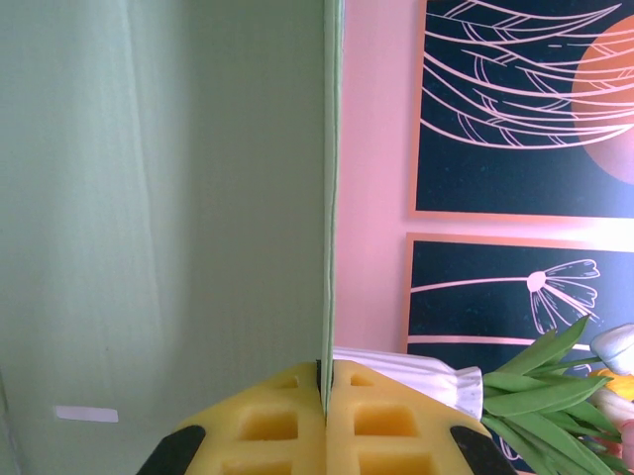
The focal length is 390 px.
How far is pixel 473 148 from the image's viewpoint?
21.52 inches

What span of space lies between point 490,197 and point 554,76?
18.0cm

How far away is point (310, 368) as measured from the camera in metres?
0.09

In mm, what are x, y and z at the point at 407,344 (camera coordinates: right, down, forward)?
(132, 150, 567)

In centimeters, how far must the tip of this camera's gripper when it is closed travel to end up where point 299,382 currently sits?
1.5

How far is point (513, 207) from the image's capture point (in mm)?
534

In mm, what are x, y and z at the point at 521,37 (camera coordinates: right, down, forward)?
(281, -281, 532)

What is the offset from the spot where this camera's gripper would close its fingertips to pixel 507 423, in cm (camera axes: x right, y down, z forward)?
(16.5, 12.5, 24.7)

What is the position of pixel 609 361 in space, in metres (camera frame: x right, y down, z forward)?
(0.236, 0.097, 0.311)

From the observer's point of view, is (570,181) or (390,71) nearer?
(570,181)

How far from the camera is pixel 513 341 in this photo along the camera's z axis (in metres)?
0.53

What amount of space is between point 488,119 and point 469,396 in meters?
0.38

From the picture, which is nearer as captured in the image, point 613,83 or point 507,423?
point 507,423

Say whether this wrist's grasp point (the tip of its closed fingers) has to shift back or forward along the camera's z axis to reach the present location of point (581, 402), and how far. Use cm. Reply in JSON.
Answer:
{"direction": "forward", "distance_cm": 22.3}

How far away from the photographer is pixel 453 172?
55.3cm

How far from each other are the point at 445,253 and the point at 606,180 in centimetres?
22.4

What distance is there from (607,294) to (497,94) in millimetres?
304

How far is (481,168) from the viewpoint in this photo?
54.4cm

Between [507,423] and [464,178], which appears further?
[464,178]

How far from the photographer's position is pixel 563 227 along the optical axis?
1.701 ft

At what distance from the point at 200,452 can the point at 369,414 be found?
0.03 metres

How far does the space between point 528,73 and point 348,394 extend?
0.60 m

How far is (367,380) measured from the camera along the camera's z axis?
0.262 ft

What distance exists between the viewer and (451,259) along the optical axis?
0.55 metres

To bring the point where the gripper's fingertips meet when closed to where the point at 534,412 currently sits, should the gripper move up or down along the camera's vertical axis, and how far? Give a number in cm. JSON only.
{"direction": "down", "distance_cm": 10.8}
